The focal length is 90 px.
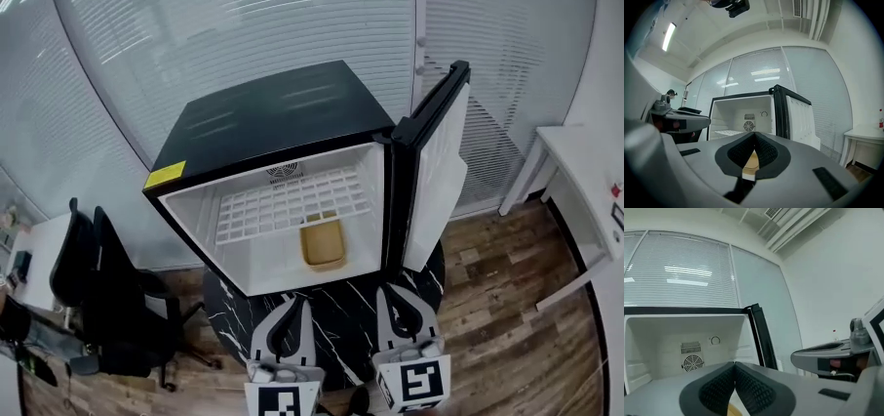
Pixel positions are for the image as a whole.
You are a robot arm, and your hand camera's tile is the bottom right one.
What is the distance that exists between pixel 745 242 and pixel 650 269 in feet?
4.571

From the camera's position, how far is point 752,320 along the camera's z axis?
341 millimetres

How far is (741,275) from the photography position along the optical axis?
109.5 centimetres

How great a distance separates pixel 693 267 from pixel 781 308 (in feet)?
4.052

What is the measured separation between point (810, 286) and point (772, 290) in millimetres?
750

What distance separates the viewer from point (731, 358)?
41.2 cm

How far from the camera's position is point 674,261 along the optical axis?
2.074ft

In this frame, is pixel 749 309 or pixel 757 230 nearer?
pixel 749 309

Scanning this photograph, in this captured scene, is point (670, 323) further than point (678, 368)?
No

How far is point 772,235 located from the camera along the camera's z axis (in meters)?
1.806

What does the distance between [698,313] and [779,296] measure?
1.351m

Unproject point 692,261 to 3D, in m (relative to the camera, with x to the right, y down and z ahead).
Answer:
(-0.580, -0.515, 0.753)

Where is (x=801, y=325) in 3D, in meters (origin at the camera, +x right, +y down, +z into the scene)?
(0.825, 0.223, 1.632)

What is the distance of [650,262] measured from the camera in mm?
479

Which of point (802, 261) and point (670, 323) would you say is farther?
point (802, 261)

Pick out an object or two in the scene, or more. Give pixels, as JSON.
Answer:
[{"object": "container", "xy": [735, 413]}]

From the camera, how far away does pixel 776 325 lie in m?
1.236

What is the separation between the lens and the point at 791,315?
5.013 feet
